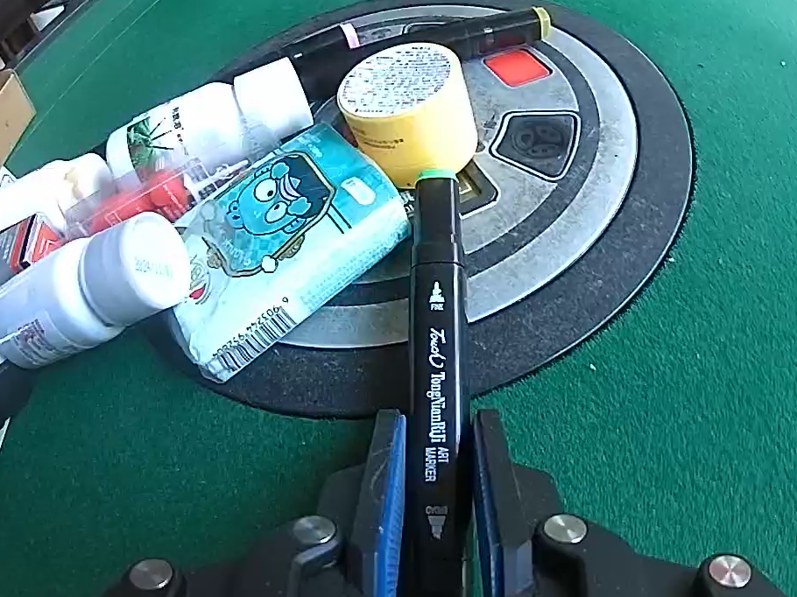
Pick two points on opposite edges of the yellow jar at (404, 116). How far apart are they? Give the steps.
True span ≈ 3.9 cm
Edges: (350, 134), (468, 97)
Span in the image = √((468 − 350)² + (134 − 97)²) = 124 px
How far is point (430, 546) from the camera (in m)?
0.10
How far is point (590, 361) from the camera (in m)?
0.14
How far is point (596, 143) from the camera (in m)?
0.18
